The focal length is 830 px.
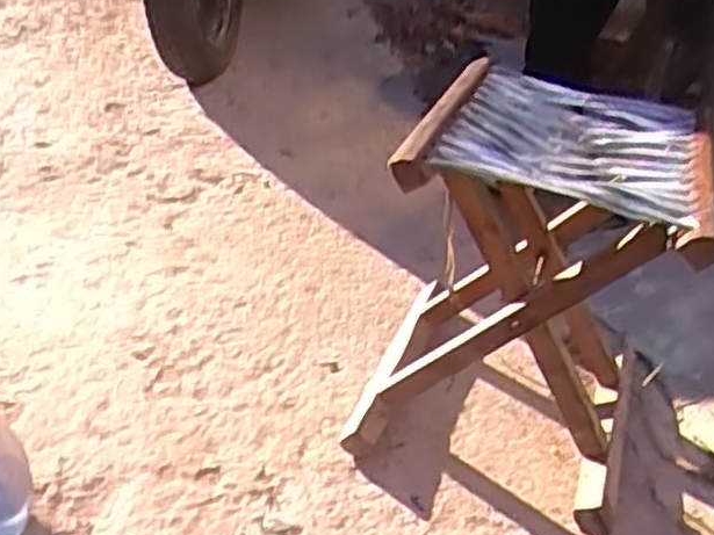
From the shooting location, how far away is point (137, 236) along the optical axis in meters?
1.037

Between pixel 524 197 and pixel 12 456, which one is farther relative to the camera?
pixel 524 197

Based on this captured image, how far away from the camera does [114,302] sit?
3.036 ft

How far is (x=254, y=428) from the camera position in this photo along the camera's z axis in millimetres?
785

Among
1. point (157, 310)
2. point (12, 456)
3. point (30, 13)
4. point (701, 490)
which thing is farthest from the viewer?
point (30, 13)

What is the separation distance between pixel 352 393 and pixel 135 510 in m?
0.250

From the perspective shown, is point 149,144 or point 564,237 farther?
point 149,144

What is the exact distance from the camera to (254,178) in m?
1.194

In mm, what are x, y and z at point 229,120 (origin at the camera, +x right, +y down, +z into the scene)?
(-212, -245, 1384)

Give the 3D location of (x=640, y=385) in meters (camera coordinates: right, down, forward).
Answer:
(0.293, 0.123, 0.872)

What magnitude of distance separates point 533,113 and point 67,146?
713 mm

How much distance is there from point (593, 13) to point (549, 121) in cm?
51.2

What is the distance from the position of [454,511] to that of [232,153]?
0.706 m

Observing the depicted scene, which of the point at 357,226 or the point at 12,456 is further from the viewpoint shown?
the point at 357,226

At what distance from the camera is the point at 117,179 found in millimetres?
1149

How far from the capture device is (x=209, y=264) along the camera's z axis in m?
1.006

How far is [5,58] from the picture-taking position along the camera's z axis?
1.416 metres

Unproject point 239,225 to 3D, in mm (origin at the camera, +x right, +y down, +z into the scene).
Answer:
(-154, -55, 1090)

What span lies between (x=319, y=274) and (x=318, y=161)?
0.354 metres

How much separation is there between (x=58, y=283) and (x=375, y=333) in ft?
1.200

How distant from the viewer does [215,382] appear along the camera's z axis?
83.0 cm

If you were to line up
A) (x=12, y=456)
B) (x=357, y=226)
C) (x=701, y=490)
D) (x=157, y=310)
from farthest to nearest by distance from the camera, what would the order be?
(x=357, y=226)
(x=157, y=310)
(x=701, y=490)
(x=12, y=456)

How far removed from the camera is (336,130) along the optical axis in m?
1.436
